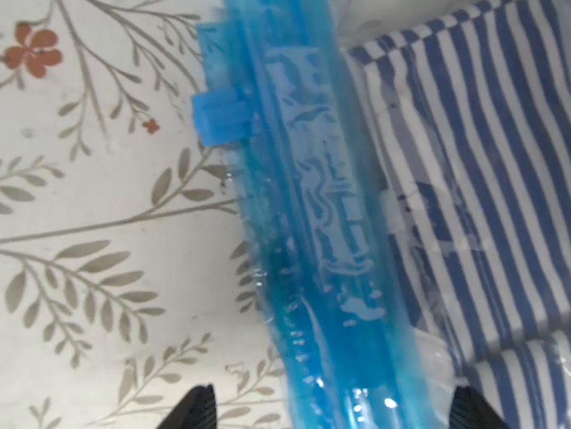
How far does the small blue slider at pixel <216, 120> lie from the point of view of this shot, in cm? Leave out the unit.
11.2
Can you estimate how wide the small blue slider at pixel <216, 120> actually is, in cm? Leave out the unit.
1.7
